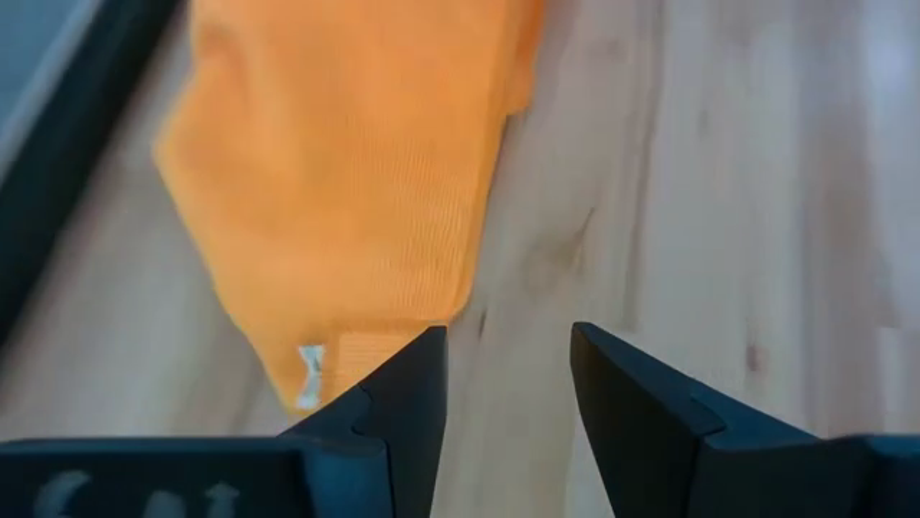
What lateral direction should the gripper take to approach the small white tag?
Left.

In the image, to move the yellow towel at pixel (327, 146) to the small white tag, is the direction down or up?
Down.

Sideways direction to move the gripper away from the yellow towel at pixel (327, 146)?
Right.

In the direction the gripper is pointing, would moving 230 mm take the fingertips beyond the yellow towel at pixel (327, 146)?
Yes.

